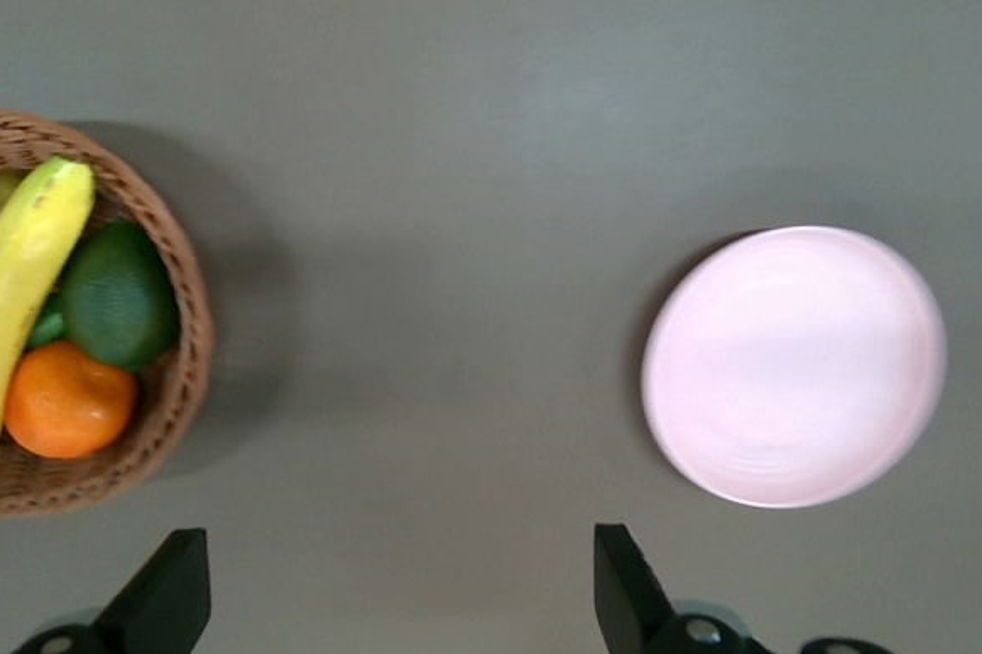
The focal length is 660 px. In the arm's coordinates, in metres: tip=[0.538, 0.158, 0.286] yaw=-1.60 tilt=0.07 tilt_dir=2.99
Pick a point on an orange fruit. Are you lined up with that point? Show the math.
Orange fruit: at (71, 403)
Where the gripper would land: (428, 310)
Offset right in the picture ≈ -0.213 m
Offset up in the picture ≈ -0.041 m
Picture right, in the arm's axes = (cos(yaw), sin(yaw)) = (cos(-1.60), sin(-1.60)) = (-0.029, -1.000)
Picture up, in the arm's axes = (-sin(yaw), cos(yaw)) = (1.000, -0.029)
Move = offset right × picture right + offset up × picture up = -0.213 × (-0.029, -1.000) + (-0.041) × (1.000, -0.029) = (-0.035, 0.214) m
Target = tip + move = (0.538, 0.158) + (-0.035, 0.214) = (0.503, 0.372) m
Distance to move = √((-0.035)² + 0.214²) = 0.217 m
Lined up (within 0.02 m)? 0.217 ≥ 0.02, so no
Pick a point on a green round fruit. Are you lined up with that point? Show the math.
Green round fruit: at (120, 310)
Where the gripper would land: (428, 310)
Offset right in the picture ≈ -0.177 m
Offset up in the picture ≈ 0.016 m
Picture right, in the arm's axes = (cos(yaw), sin(yaw)) = (cos(-1.60), sin(-1.60)) = (-0.029, -1.000)
Picture up, in the arm's axes = (-sin(yaw), cos(yaw)) = (1.000, -0.029)
Move = offset right × picture right + offset up × picture up = -0.177 × (-0.029, -1.000) + 0.016 × (1.000, -0.029) = (0.021, 0.177) m
Target = tip + move = (0.538, 0.158) + (0.021, 0.177) = (0.559, 0.335) m
Distance to move = √(0.021² + 0.177²) = 0.178 m
Lined up (within 0.02 m)? 0.178 ≥ 0.02, so no
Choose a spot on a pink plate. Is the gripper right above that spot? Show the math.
Pink plate: at (796, 352)
Where the gripper would land: (428, 310)
Offset right in the picture ≈ 0.255 m
Offset up in the picture ≈ -0.032 m
Picture right, in the arm's axes = (cos(yaw), sin(yaw)) = (cos(-1.60), sin(-1.60)) = (-0.029, -1.000)
Picture up, in the arm's axes = (-sin(yaw), cos(yaw)) = (1.000, -0.029)
Move = offset right × picture right + offset up × picture up = 0.255 × (-0.029, -1.000) + (-0.032) × (1.000, -0.029) = (-0.039, -0.254) m
Target = tip + move = (0.538, 0.158) + (-0.039, -0.254) = (0.499, -0.096) m
Distance to move = √((-0.039)² + (-0.254)²) = 0.257 m
Lined up (within 0.02 m)? 0.257 ≥ 0.02, so no
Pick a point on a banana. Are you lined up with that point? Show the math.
Banana: at (7, 284)
Where the gripper would land: (428, 310)
Offset right in the picture ≈ -0.231 m
Offset up in the picture ≈ 0.033 m
Picture right, in the arm's axes = (cos(yaw), sin(yaw)) = (cos(-1.60), sin(-1.60)) = (-0.029, -1.000)
Picture up, in the arm's axes = (-sin(yaw), cos(yaw)) = (1.000, -0.029)
Move = offset right × picture right + offset up × picture up = -0.231 × (-0.029, -1.000) + 0.033 × (1.000, -0.029) = (0.040, 0.230) m
Target = tip + move = (0.538, 0.158) + (0.040, 0.230) = (0.578, 0.388) m
Distance to move = √(0.040² + 0.230²) = 0.233 m
Lined up (within 0.02 m)? 0.233 ≥ 0.02, so no
